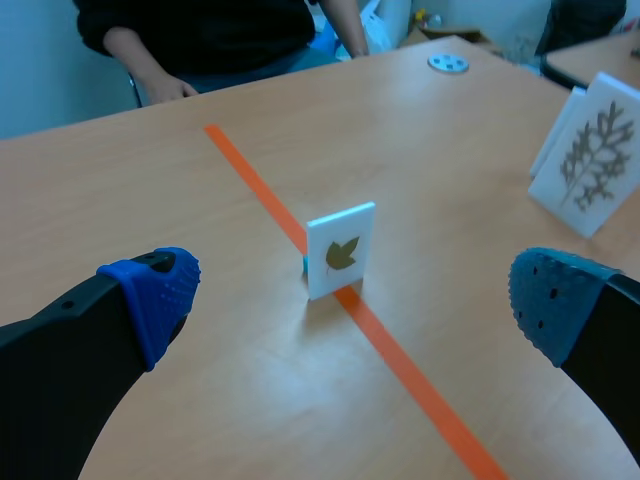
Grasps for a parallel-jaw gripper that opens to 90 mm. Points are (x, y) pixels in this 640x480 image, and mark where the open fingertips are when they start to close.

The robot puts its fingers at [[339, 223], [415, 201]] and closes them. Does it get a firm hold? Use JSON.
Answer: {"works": false, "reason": "slips"}

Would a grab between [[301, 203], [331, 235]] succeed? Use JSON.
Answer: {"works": false, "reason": "finger_hits_object"}

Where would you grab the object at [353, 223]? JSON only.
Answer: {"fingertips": [[295, 262], [377, 220]]}

